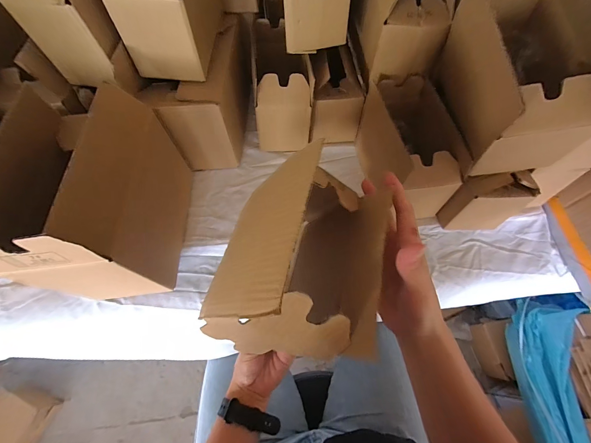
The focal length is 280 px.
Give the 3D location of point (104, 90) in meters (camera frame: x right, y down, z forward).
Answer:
(-0.233, -0.160, 0.345)

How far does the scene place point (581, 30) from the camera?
0.940 feet

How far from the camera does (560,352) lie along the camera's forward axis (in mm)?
643

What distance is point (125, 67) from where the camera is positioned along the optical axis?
393mm

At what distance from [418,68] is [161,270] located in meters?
0.495

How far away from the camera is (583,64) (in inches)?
11.36

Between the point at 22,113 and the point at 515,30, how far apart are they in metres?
0.633

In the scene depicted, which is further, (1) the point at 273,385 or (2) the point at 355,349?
(2) the point at 355,349

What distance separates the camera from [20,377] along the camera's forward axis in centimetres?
96.3

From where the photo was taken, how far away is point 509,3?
341mm

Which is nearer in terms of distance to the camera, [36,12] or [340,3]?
[36,12]

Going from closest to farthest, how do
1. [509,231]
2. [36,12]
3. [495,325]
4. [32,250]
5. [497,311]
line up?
[32,250], [36,12], [509,231], [495,325], [497,311]

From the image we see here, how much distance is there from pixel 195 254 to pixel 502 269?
20.87 inches

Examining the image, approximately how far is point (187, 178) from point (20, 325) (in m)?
0.351

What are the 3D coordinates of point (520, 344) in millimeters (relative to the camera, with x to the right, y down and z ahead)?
(572, 312, 723)

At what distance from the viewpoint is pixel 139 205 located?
0.375 meters

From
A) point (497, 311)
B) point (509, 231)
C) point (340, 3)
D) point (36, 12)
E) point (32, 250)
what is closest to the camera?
point (32, 250)

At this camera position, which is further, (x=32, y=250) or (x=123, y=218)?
(x=123, y=218)

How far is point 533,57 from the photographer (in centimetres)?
34.8

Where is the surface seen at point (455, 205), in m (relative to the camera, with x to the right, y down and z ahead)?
(0.259, -0.026, 0.458)

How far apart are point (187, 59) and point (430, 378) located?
492 mm

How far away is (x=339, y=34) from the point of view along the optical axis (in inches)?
17.52

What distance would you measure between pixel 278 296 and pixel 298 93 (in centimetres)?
38.0
